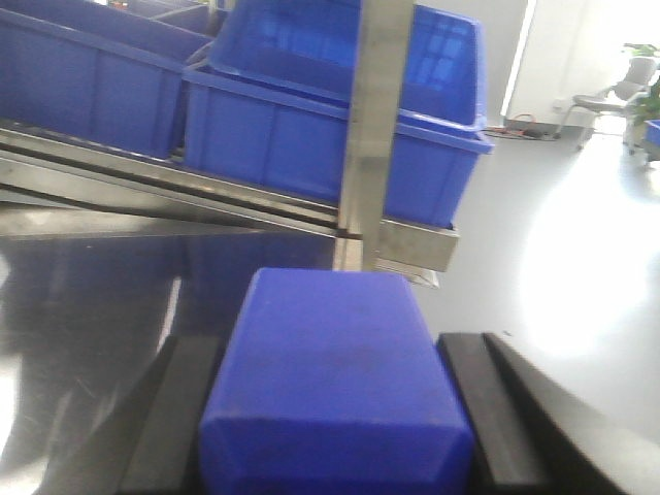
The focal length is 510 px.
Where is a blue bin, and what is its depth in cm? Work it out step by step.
Position in the image: (333, 399)
Edges: (216, 382), (451, 382)
Size in pixels = 451 - 216 = 235 px
True size ≈ 3.9 cm
Distance from the camera = focal length * true size / size in pixels = 510 * 3.9 / 235 = 8.5 cm
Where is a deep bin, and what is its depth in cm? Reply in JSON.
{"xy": [251, 133], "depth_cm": 79.2}
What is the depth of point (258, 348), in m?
0.094
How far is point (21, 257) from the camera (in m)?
0.625
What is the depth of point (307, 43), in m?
1.033
